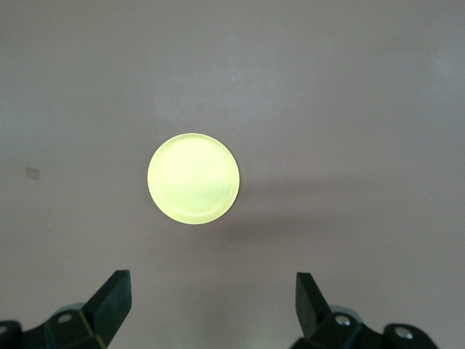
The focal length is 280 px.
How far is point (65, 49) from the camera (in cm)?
55.5
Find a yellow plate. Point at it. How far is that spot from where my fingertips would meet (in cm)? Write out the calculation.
Where the fingertips would meet: at (215, 278), depth ≈ 16.4 cm
Yellow plate: at (192, 174), depth ≈ 57.6 cm
Ahead = object depth − fingertip depth = 57.6 − 16.4 = 41.2 cm
Right of the fingertips ≈ -7.4 cm
Down from the fingertips ≈ -6.1 cm
Distance = √(ahead² + right² + down²) = √(41.2² + (-7.4)² + (-6.1)²) = 42.3 cm
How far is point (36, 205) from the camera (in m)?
0.603
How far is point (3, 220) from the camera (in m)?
0.610
